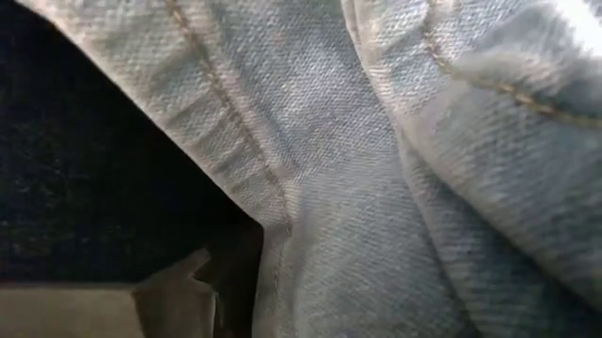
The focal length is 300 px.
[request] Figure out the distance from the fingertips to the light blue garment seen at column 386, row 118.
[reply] About 1.7 in.
